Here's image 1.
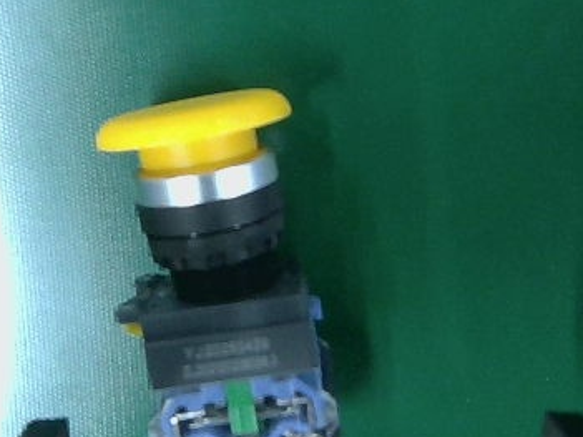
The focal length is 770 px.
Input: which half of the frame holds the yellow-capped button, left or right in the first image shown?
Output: Left
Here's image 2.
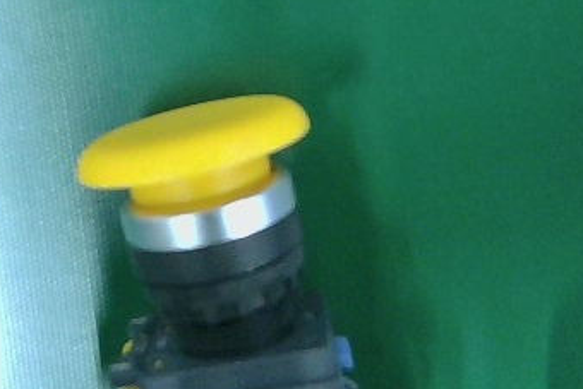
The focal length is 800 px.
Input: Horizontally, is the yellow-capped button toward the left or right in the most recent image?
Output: Left
